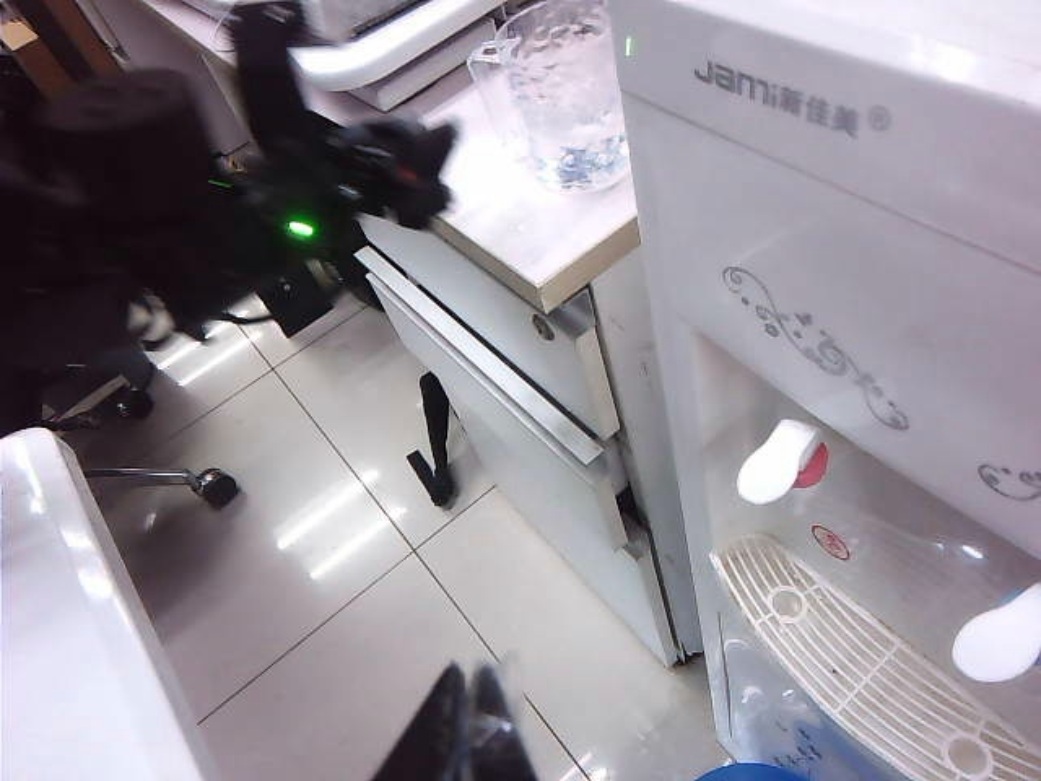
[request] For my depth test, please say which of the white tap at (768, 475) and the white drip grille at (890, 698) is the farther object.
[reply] white drip grille
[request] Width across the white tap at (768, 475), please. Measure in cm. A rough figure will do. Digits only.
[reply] 2
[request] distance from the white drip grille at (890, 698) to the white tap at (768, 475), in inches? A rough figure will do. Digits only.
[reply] 9
